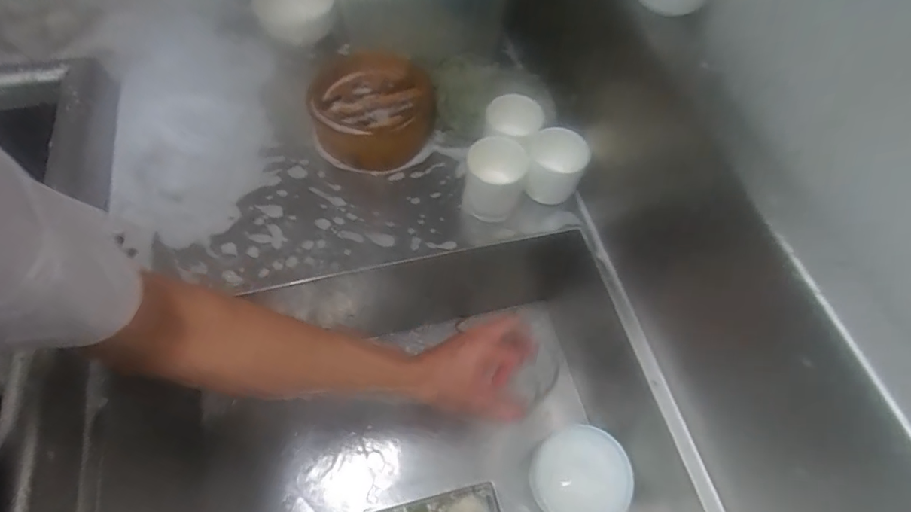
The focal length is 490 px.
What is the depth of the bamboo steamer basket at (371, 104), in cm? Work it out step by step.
Opposite edges: (307, 108), (436, 108)
Real size: about 16.4 cm
Size in the image = 436 - 307 = 129 px
Depth = focal length * real size / size in the image = 490 * 16.4 / 129 = 62.3 cm
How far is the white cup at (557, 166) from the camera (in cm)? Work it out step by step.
Opposite edges: (557, 127), (557, 205)
Real size: about 9.1 cm
Size in the image = 205 - 127 = 78 px
Depth = focal length * real size / size in the image = 490 * 9.1 / 78 = 57.2 cm
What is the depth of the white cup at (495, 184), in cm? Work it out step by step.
Opposite edges: (495, 135), (495, 222)
Real size: about 9.9 cm
Size in the image = 222 - 135 = 87 px
Depth = focal length * real size / size in the image = 490 * 9.9 / 87 = 55.8 cm
